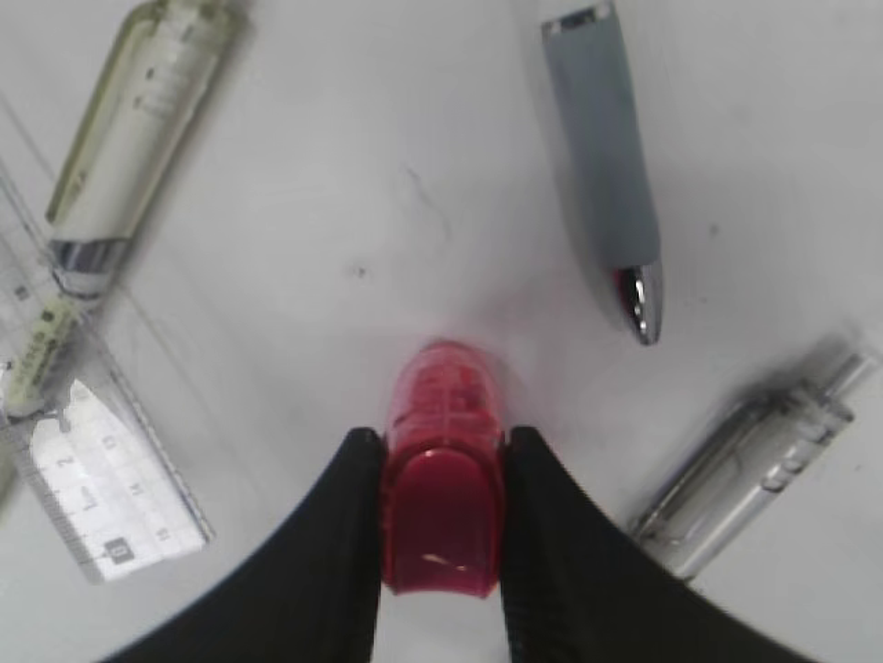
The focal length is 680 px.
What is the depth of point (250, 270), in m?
0.127
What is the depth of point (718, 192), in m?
0.118
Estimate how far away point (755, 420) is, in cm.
12.6
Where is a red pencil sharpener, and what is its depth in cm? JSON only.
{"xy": [442, 477], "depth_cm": 10.0}
